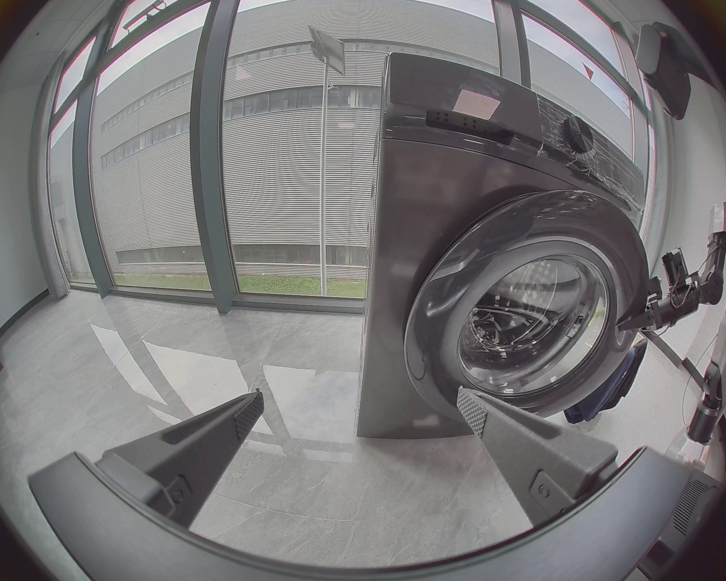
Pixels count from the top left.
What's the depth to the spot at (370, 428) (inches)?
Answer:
about 19.9 in
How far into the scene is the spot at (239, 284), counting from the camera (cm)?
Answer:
about 115.3 cm
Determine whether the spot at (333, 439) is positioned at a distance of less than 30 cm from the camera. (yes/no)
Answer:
no
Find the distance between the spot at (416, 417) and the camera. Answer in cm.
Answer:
about 46.9 cm
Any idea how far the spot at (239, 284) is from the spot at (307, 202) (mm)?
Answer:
about 657 mm
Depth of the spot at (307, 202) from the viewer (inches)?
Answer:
about 37.2 in
